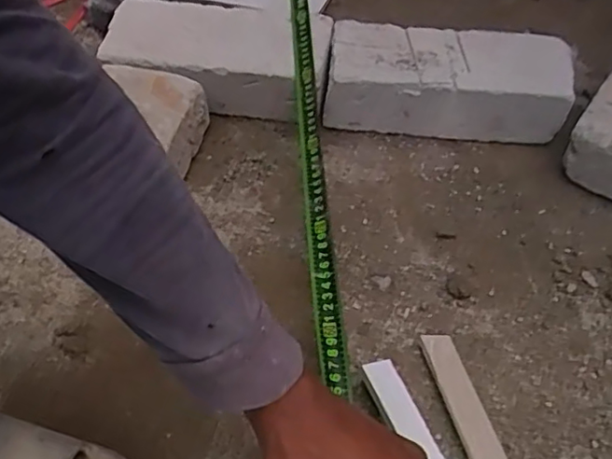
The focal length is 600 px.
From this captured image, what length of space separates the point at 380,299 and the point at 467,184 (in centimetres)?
19.2

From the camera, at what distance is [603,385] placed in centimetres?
50.2

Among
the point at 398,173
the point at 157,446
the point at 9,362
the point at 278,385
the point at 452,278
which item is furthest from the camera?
the point at 398,173

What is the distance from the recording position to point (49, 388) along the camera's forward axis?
507mm

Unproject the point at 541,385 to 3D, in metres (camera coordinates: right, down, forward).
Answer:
(0.196, 0.130, 0.502)

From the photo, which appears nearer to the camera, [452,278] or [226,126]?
[452,278]

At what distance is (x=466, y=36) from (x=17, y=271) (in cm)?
56.4

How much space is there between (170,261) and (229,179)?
1.155 ft

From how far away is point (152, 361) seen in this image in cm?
51.8

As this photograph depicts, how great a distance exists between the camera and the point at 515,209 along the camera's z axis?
0.645m

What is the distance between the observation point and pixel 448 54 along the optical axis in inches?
27.38

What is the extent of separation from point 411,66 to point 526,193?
0.188 m

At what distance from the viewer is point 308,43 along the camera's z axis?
26.28 inches

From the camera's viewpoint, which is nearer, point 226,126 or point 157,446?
point 157,446

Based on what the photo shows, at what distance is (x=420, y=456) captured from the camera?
1.179 feet

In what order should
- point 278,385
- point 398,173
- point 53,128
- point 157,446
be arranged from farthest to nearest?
point 398,173 → point 157,446 → point 278,385 → point 53,128

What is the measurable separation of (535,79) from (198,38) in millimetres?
377

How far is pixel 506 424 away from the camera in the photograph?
0.476 meters

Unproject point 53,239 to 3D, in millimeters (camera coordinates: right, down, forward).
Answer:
(-124, 5, 297)

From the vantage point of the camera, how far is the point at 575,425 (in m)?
0.479

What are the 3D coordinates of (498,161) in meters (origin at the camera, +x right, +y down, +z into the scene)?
(0.220, -0.077, 0.688)

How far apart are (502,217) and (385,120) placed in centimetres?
17.0

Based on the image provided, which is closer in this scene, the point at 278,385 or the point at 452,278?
the point at 278,385
